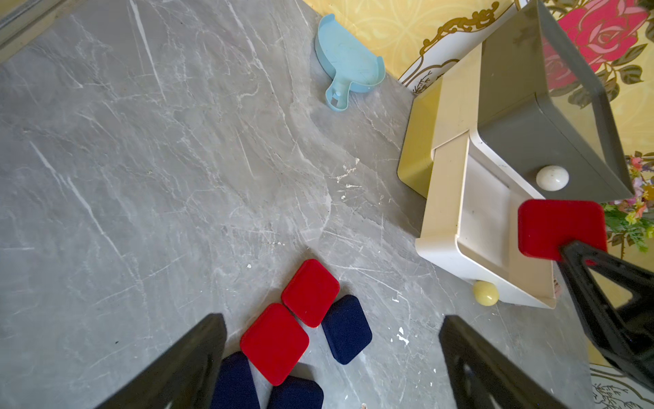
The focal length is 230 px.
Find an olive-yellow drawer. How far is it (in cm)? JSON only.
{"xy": [417, 148], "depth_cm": 38.7}
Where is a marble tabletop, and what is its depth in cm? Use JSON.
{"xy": [141, 177], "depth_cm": 23.8}
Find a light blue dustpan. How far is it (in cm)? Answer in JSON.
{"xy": [350, 60], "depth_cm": 42.1}
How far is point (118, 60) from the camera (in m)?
0.254
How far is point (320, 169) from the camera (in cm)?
34.0
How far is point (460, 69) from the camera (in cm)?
38.9
